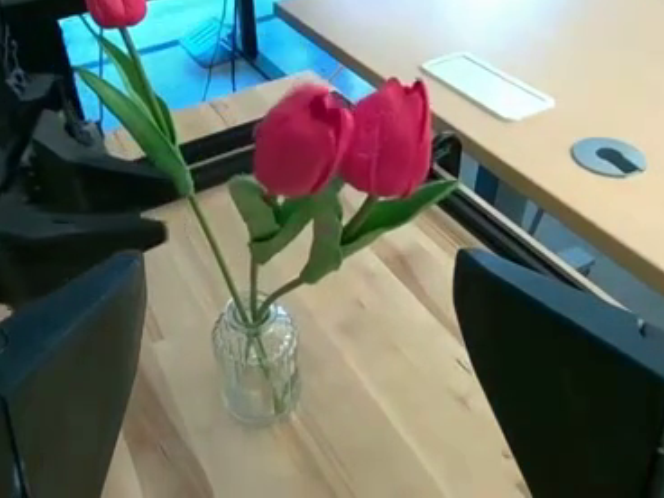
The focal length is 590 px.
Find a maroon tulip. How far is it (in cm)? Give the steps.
Location: (307, 125)
Edge pixels: (265, 186), (339, 99)
Size in pixels = √((339 - 265)² + (186 - 99)²) = 114 px
Actual size ≈ 4.2 cm
Distance = focal length · actual size / size in pixels = 590 · 4.2 / 114 = 21.7 cm
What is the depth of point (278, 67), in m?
2.66
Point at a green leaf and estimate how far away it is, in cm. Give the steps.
Location: (392, 212)
Edge pixels: (341, 241), (448, 180)
Size in pixels = √((448 - 341)² + (241 - 180)²) = 123 px
Actual size ≈ 5.3 cm
Distance = focal length · actual size / size in pixels = 590 · 5.3 / 123 = 25.4 cm
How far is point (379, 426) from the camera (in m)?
0.42
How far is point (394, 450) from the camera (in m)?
0.41
